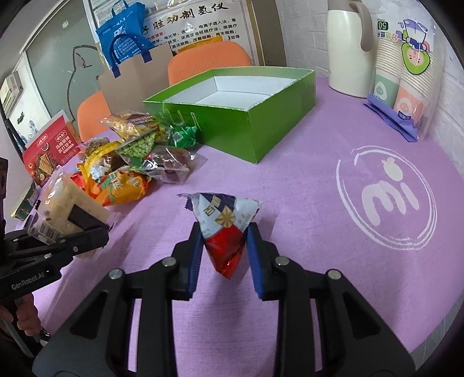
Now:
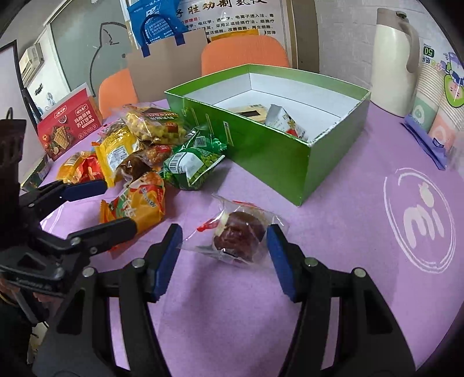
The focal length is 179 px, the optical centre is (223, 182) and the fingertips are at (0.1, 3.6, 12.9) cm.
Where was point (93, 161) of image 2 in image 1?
[77, 178]
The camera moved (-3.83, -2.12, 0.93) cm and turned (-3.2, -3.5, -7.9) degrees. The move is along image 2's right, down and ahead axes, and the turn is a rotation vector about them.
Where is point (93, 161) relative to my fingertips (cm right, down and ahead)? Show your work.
Match in image 1: (77, 178)
Lens distortion: too large to triangulate
Depth by eye: about 21.7 cm
Right of the camera: about -19.7 cm
Down from the camera: about -3.1 cm
Offset = (right, down, depth) - fingertips = (-19.7, -3.1, 21.7) - (0.1, 3.6, 12.9) = (-19.8, -6.7, 8.8) cm
Between the fingers? no
